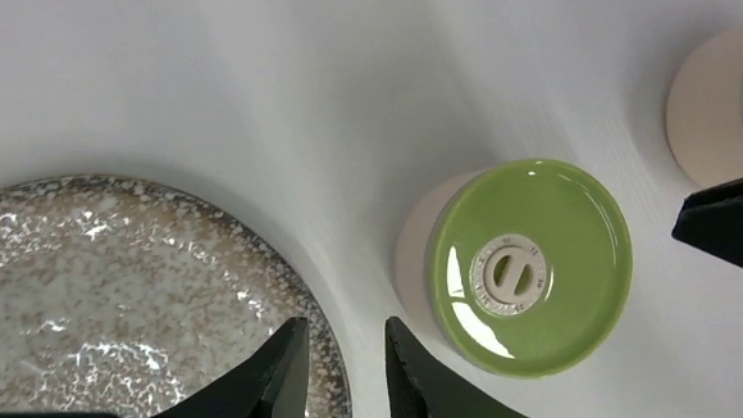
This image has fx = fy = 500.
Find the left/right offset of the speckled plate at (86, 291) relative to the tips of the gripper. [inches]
6 inches to the left.
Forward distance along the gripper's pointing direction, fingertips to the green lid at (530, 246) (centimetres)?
9 centimetres.
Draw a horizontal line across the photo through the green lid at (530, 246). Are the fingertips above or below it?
Below.
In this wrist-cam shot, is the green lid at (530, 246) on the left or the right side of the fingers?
Right.
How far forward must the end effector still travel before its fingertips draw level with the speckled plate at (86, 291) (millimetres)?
82 millimetres.
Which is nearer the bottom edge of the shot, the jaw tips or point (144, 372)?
Point (144, 372).
